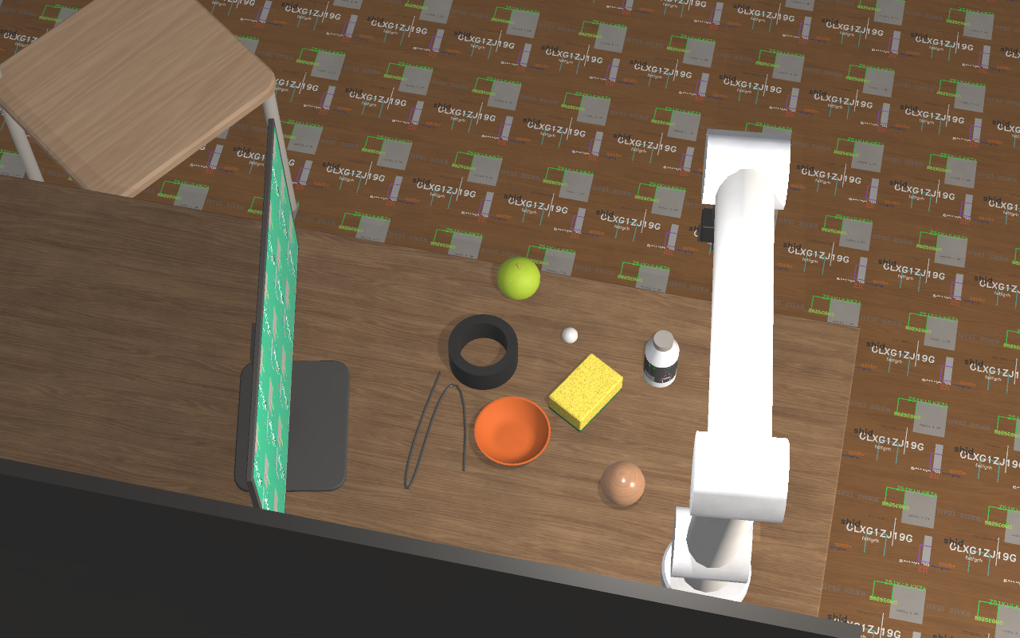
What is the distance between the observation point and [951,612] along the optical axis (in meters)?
3.872

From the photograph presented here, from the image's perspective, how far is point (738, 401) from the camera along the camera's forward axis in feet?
7.797

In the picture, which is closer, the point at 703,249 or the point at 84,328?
the point at 84,328

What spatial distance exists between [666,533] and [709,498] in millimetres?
666

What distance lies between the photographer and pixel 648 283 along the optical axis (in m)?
4.234

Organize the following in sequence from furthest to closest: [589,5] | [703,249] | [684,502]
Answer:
[589,5] > [703,249] > [684,502]

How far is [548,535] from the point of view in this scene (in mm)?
2975

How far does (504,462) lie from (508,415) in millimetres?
84

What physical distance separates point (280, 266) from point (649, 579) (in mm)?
708

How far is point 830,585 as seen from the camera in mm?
3900

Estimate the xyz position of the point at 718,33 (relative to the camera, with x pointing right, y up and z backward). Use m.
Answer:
(0.475, 0.651, -4.552)

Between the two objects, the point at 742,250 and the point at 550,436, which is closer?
the point at 742,250

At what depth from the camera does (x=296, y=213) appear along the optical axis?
432.8 cm

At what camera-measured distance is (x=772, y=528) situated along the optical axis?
117.22 inches

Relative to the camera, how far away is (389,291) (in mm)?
3181

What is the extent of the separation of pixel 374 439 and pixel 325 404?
94mm

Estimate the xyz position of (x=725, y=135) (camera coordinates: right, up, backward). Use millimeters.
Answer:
(282, 239, -2613)

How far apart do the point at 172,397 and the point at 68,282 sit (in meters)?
0.277

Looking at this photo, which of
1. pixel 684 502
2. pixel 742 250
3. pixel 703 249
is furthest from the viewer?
pixel 703 249

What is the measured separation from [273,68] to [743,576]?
2.132m

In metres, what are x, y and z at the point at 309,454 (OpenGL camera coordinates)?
(-0.304, -0.205, -3.033)

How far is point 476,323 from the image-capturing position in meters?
3.096
